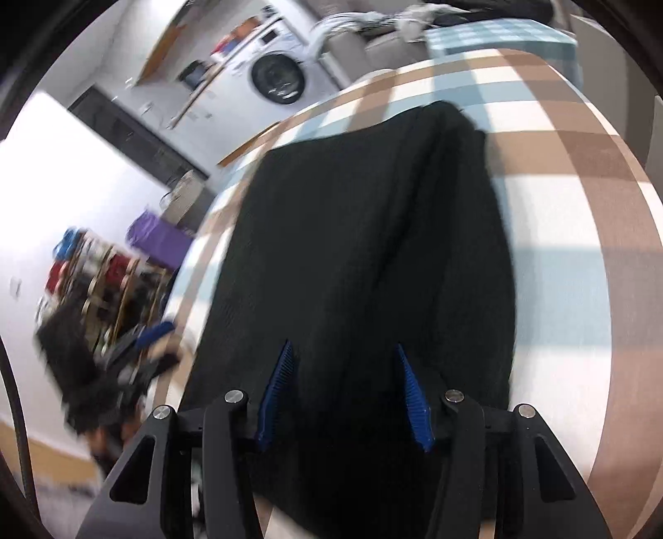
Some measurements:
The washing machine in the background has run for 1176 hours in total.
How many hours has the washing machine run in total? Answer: 1176 hours
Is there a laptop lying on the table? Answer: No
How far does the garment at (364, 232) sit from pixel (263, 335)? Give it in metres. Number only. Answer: 0.097
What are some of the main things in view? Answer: Black cloth, checked tablecloth, gripper fingers, washing machine, shoe rack
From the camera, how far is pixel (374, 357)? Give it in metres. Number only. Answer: 0.125
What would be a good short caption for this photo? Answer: Gripper over black fabric on a checked tablecloth
